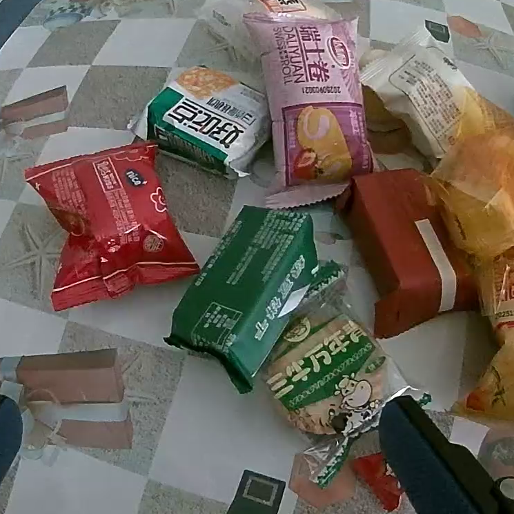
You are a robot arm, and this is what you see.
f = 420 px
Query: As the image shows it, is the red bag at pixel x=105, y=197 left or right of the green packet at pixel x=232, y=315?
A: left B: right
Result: A: left
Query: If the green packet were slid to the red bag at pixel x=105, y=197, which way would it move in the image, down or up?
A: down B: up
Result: B: up
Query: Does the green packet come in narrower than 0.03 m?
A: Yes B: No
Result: B: No
